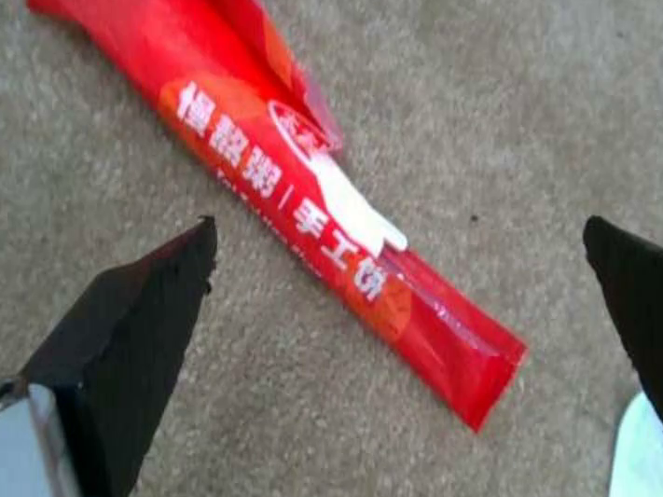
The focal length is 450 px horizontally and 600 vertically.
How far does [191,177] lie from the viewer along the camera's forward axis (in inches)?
8.15

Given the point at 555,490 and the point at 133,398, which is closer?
the point at 133,398

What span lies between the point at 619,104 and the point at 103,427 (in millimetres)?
397

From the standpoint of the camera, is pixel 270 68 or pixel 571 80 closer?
pixel 270 68

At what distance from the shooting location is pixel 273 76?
0.194 meters

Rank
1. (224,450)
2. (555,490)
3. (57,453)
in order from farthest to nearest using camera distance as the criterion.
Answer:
(555,490)
(224,450)
(57,453)

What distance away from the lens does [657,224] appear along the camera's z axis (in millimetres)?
321

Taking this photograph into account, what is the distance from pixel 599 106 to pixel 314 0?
23.1 centimetres

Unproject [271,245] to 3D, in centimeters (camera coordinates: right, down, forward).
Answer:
(-2.7, -0.1, 21.2)

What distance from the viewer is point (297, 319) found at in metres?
0.206

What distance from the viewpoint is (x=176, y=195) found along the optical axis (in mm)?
203

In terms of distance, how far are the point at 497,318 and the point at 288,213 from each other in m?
0.126

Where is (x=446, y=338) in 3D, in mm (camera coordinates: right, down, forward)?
(53, 31, 205)

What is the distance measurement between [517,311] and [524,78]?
0.134 meters

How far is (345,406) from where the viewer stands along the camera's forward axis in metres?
0.203

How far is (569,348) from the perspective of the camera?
257 millimetres

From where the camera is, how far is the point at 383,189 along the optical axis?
9.52 inches

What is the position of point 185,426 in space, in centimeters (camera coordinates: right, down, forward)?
(-5.6, 5.1, 17.9)

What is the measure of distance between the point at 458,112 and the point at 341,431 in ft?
0.539

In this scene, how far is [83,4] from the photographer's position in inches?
7.28

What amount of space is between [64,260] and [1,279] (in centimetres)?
2.0

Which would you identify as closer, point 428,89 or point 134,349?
point 134,349

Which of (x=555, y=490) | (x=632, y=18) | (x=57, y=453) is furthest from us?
(x=632, y=18)
